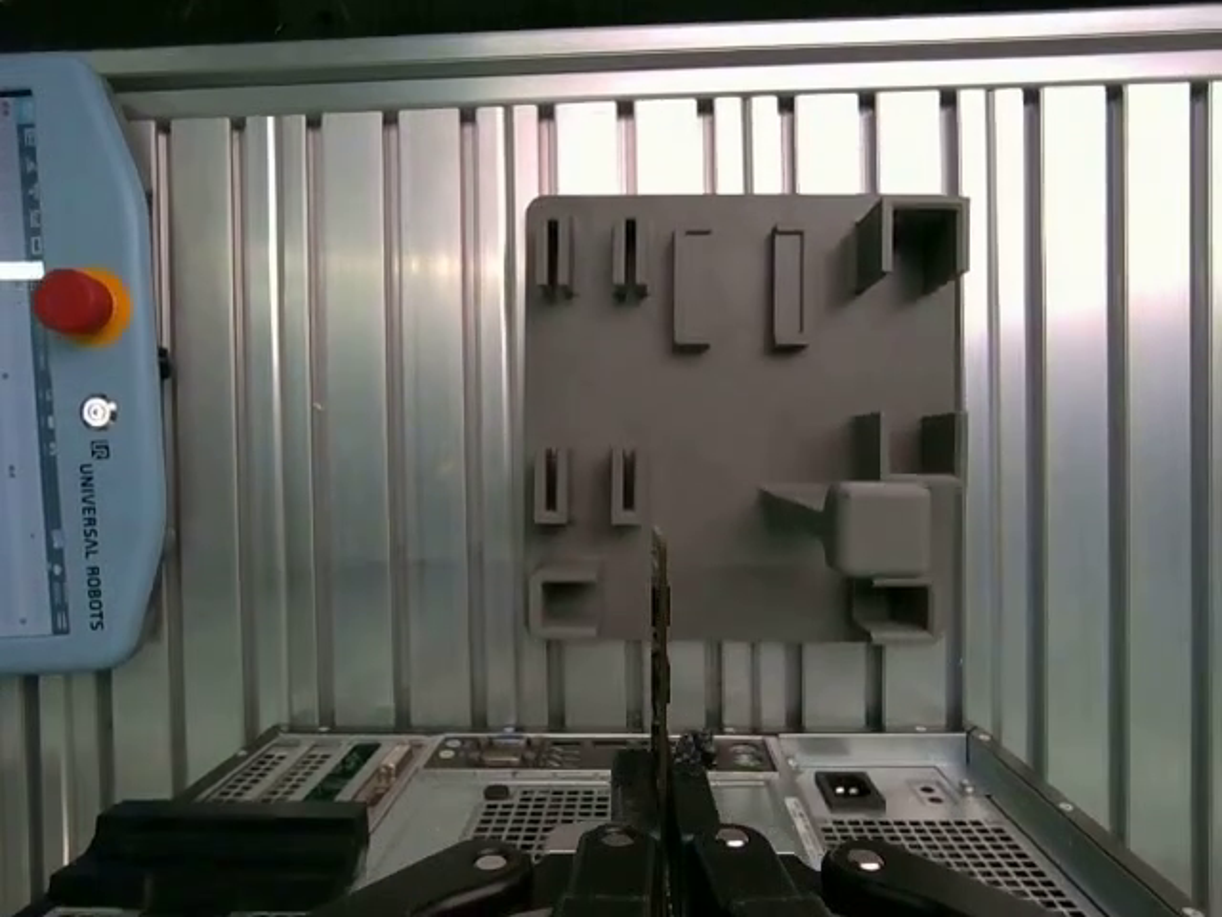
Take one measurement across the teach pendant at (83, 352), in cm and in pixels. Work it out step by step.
True size ≈ 28.6 cm
Edge pixels: (83, 63), (83, 669)
Size in the image = 669 - 63 = 606 px
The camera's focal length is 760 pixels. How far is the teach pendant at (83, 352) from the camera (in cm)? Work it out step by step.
Distance = focal length × true size / size in the image = 760 × 28.6 / 606 = 35.9 cm
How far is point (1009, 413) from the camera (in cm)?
36.7
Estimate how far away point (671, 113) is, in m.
0.37
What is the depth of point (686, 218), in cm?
36.5
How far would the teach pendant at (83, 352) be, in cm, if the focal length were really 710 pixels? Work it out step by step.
Distance = focal length × true size / size in the image = 710 × 28.6 / 606 = 33.5 cm
